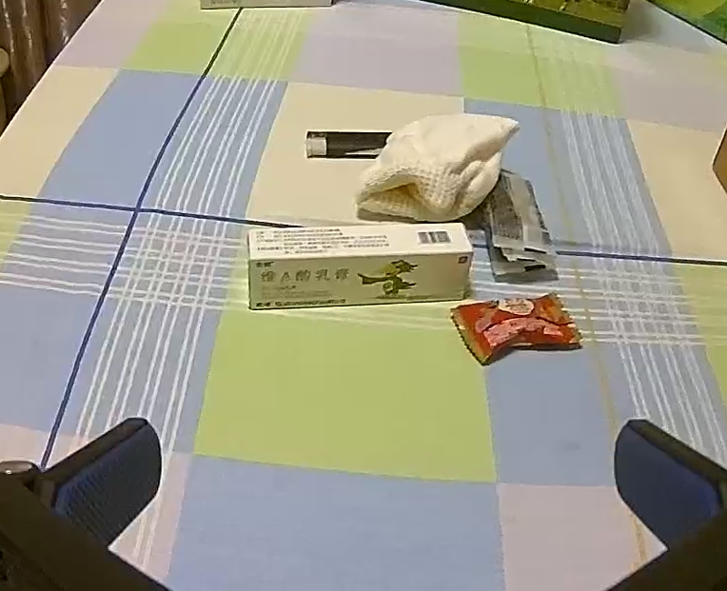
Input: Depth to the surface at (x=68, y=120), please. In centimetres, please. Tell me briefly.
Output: From the lens, the surface at (x=68, y=120) is about 51.3 centimetres away.
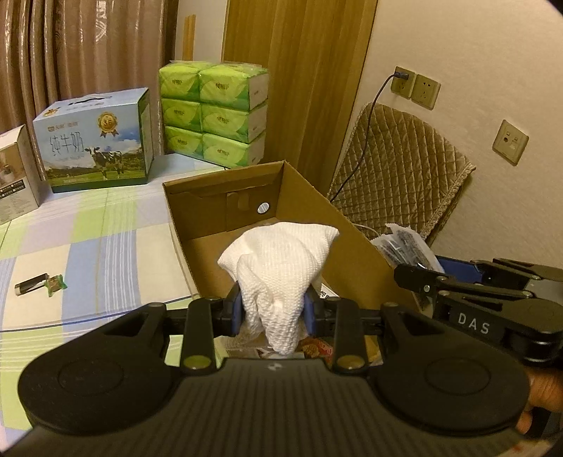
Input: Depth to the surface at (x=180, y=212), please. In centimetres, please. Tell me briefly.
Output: From the lens, the surface at (x=180, y=212) is about 40.8 centimetres away.
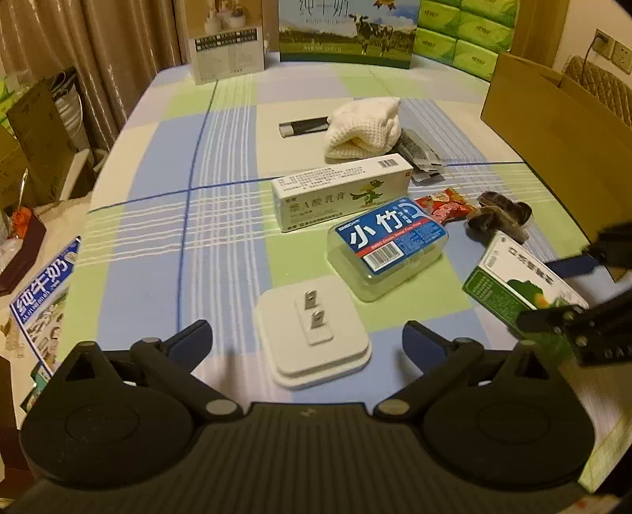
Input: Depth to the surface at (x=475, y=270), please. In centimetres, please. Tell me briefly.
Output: From the lens, the surface at (x=475, y=270) is about 19.7 centimetres away.
